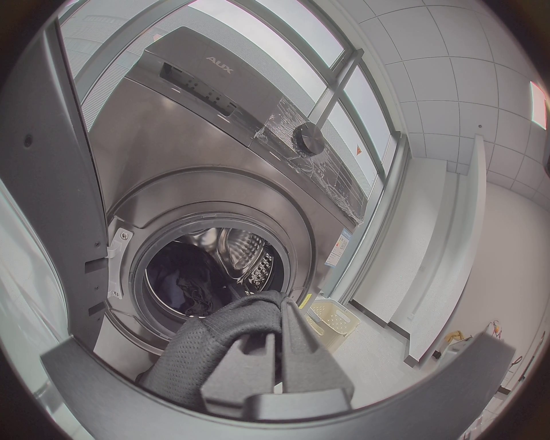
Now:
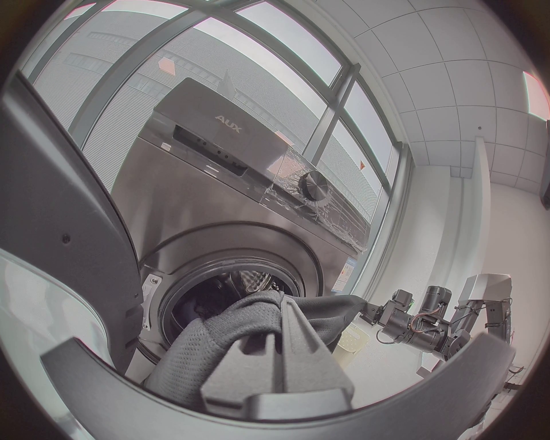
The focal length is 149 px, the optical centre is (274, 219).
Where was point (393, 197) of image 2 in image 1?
[387, 186]
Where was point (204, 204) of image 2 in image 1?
[186, 144]
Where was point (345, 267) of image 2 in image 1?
[340, 239]
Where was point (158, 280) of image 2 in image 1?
[129, 235]
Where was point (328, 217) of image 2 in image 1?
[324, 176]
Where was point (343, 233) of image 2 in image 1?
[340, 199]
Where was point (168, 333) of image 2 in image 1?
[140, 300]
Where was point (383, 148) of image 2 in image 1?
[380, 136]
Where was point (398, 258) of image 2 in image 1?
[389, 246]
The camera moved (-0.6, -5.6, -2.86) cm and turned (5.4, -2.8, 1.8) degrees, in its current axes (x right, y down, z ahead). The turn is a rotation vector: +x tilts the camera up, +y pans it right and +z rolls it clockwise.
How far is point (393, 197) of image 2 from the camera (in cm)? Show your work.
Match in image 1: (387, 186)
Lens distortion: too large to triangulate
Depth by eye ≈ 186.4 cm
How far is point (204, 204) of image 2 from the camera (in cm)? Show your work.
Match in image 1: (186, 144)
Lens distortion: too large to triangulate
Depth by eye ≈ 20.6 cm
